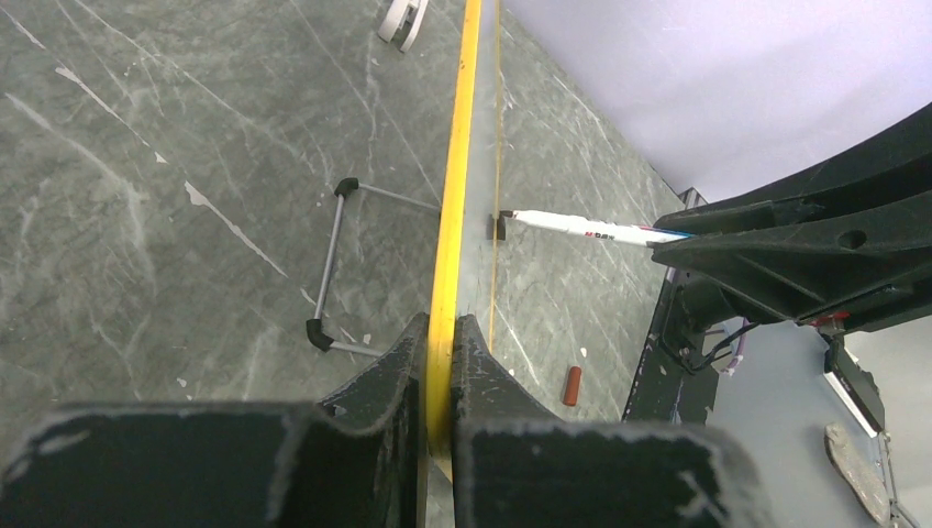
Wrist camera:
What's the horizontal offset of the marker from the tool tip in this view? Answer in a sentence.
I'd say 9.3 centimeters to the right.
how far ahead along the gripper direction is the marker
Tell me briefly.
Around 8.4 centimeters forward.
